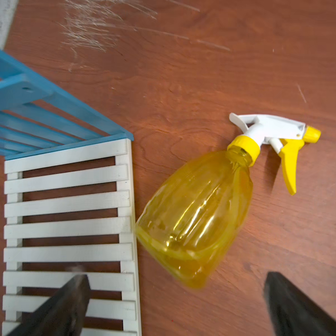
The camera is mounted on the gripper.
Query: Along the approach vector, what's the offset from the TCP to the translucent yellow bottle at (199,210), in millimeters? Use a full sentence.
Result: Only counting the approach direction, the translucent yellow bottle at (199,210) is forward of the fingertip plane by 70 mm.
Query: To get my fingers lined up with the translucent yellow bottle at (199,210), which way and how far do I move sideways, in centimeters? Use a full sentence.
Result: The off-center distance of the translucent yellow bottle at (199,210) from the gripper centerline is 1.8 cm to the right.
